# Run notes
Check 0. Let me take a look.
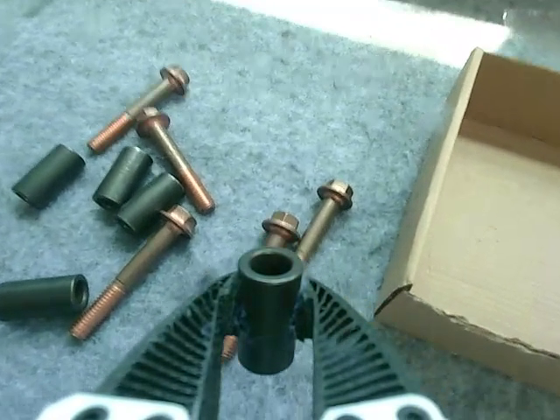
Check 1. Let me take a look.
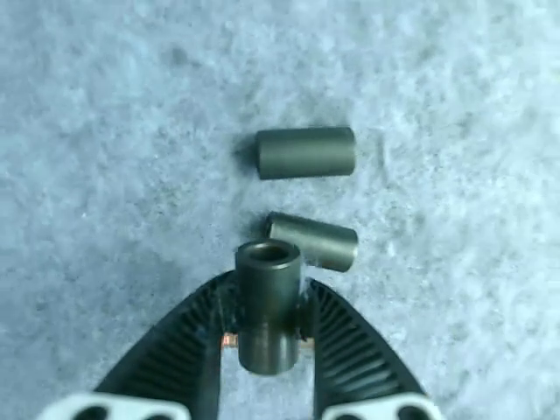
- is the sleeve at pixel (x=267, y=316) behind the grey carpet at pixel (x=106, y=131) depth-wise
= No
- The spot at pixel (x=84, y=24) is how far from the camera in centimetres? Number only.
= 12.9
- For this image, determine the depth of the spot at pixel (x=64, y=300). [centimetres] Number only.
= 15.1
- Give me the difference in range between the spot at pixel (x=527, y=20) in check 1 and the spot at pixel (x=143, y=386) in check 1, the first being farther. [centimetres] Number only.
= 7.2
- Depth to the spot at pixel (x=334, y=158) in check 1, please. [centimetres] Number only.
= 13.8
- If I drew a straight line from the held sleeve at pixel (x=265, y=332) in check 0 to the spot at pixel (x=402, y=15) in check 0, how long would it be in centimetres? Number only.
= 29.2
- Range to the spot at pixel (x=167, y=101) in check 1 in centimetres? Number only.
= 13.9
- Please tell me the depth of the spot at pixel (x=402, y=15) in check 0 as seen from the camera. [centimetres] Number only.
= 31.4
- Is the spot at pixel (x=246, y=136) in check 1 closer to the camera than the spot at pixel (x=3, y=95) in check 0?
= Yes
